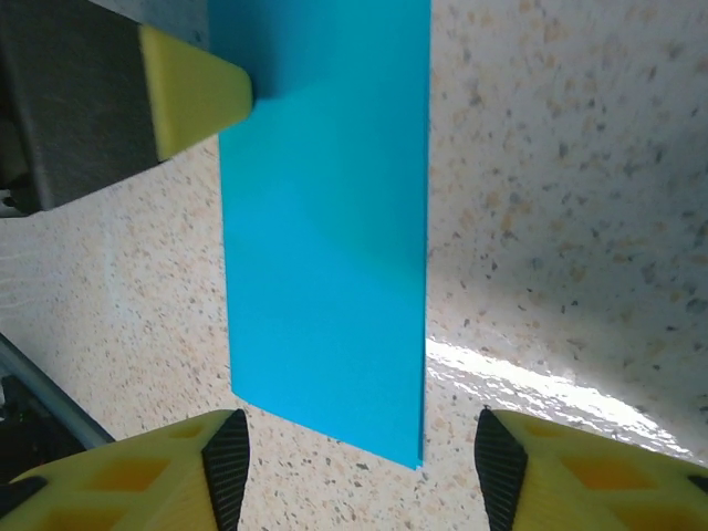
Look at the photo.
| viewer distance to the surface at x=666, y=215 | 9.2 centimeters |
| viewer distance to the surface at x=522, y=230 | 11.2 centimeters |
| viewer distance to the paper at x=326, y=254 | 15.5 centimeters |
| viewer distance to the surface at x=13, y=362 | 45.8 centimeters |
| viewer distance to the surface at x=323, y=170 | 14.9 centimeters |
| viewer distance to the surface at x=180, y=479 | 6.3 centimeters |
